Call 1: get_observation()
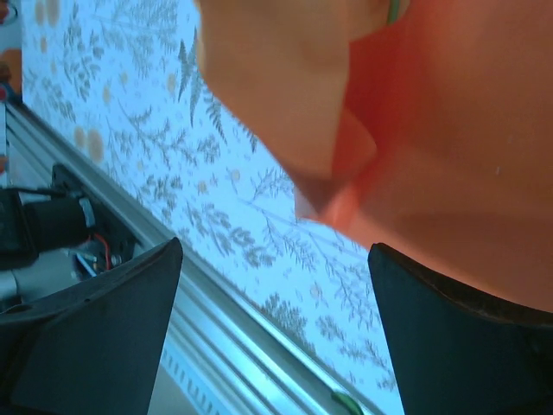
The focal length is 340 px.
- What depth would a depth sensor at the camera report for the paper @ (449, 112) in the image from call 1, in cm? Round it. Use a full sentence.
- In camera coordinates, the paper @ (449, 112) in the image from call 1 has a depth of 17 cm.
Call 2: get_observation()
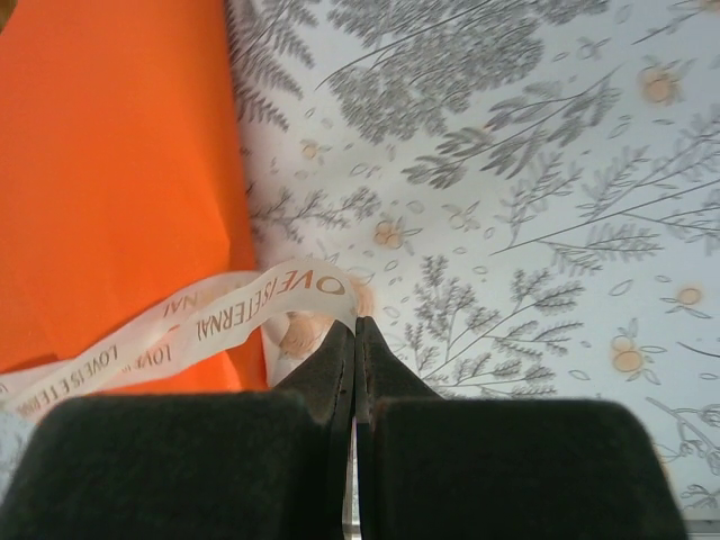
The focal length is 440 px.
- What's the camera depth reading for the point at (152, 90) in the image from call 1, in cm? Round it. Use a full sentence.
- The point at (152, 90) in the image from call 1 has a depth from the camera of 32 cm.
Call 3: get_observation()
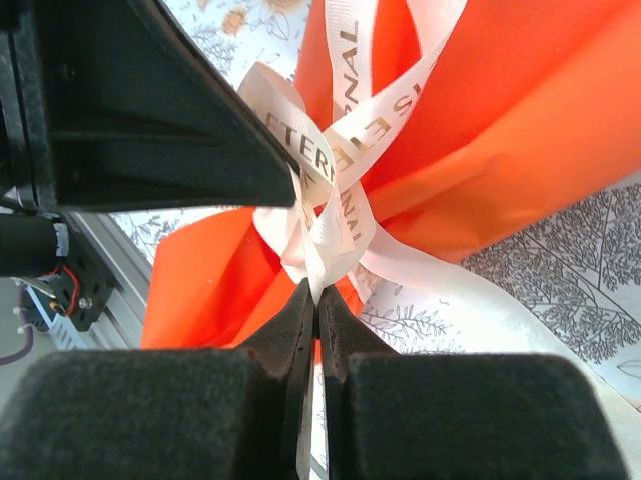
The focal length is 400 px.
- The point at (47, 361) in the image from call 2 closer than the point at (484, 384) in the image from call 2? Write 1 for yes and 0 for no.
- 0
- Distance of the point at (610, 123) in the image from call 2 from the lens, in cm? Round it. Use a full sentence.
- Looking through the camera, the point at (610, 123) in the image from call 2 is about 21 cm away.
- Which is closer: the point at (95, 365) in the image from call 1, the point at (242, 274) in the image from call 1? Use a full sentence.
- Of the point at (95, 365) in the image from call 1 and the point at (242, 274) in the image from call 1, the lower depth value goes to the point at (95, 365) in the image from call 1.
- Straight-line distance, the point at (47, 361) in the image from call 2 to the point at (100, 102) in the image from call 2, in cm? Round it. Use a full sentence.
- The point at (47, 361) in the image from call 2 and the point at (100, 102) in the image from call 2 are 18 cm apart.
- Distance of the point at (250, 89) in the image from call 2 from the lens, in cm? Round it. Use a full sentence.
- The estimated depth of the point at (250, 89) in the image from call 2 from the camera is 26 cm.
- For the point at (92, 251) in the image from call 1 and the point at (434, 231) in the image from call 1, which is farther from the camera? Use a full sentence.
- Out of the point at (92, 251) in the image from call 1 and the point at (434, 231) in the image from call 1, the one further from the camera is the point at (92, 251) in the image from call 1.
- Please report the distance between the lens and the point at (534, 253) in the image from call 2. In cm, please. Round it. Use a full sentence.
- The z-distance from the camera to the point at (534, 253) in the image from call 2 is 23 cm.
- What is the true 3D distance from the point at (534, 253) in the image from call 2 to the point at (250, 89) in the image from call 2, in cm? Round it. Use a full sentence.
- The distance from the point at (534, 253) in the image from call 2 to the point at (250, 89) in the image from call 2 is 19 cm.
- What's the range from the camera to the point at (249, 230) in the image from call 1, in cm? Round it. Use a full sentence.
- Along the camera's viewing axis, the point at (249, 230) in the image from call 1 is 27 cm out.
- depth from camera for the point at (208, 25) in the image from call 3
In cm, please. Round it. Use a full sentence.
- The point at (208, 25) in the image from call 3 sits 32 cm from the camera.
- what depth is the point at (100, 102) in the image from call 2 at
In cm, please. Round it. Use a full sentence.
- From where the picture was taken, the point at (100, 102) in the image from call 2 is about 23 cm away.
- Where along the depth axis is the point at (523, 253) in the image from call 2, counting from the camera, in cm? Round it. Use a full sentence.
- The depth at the point at (523, 253) in the image from call 2 is 23 cm.
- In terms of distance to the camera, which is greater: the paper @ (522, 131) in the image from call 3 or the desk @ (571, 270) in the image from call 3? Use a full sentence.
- Out of the paper @ (522, 131) in the image from call 3 and the desk @ (571, 270) in the image from call 3, the one further from the camera is the desk.
